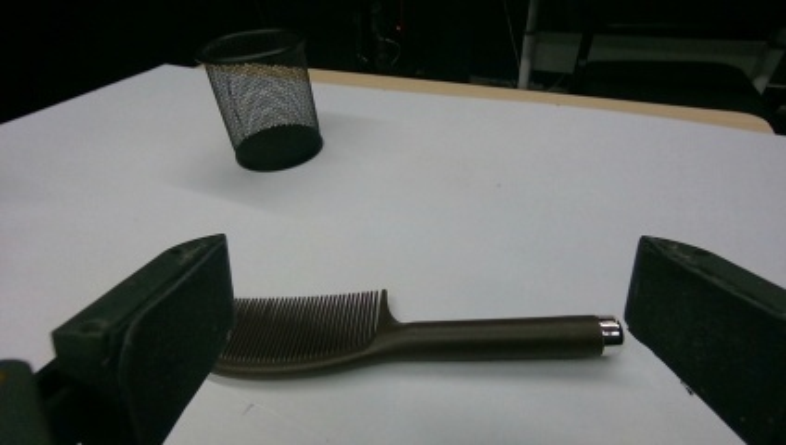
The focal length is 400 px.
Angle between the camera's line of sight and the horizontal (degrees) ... 39
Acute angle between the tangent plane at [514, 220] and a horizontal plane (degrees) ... 0
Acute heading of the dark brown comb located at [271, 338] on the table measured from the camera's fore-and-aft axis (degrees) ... 85
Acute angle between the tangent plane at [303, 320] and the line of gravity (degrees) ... 83
